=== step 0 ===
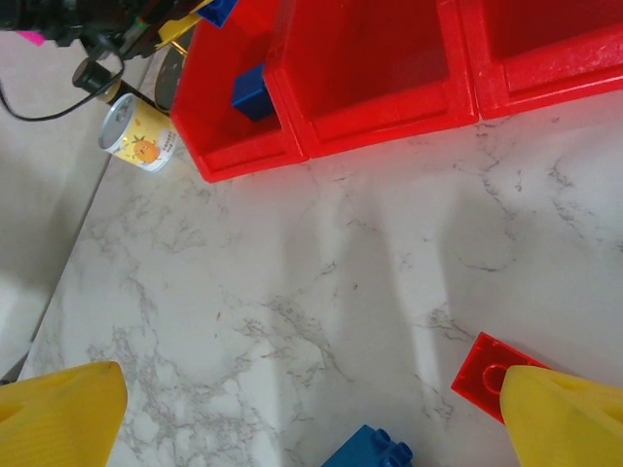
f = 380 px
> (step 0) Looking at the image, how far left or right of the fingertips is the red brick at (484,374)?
Right: 8.0 cm.
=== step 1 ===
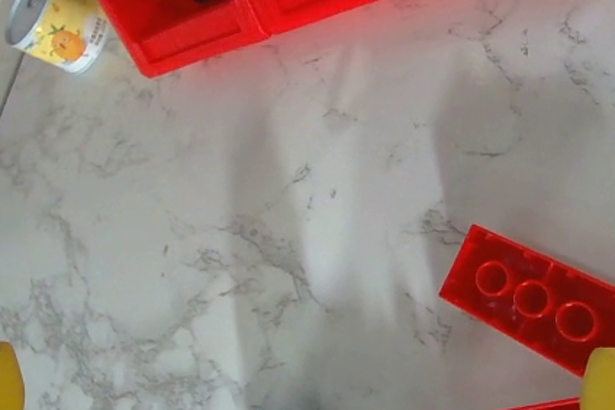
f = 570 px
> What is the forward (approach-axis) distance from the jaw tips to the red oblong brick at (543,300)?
~9.4 cm.
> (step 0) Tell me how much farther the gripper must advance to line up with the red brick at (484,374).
~6.7 cm.
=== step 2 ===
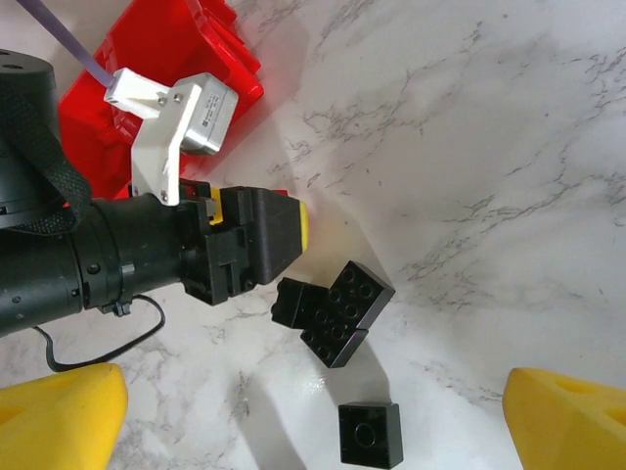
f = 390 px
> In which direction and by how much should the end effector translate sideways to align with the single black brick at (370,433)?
Right: 3.1 cm.
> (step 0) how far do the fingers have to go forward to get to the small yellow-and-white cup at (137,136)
~37.4 cm.
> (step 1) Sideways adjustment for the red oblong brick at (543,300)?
Right: 8.5 cm.
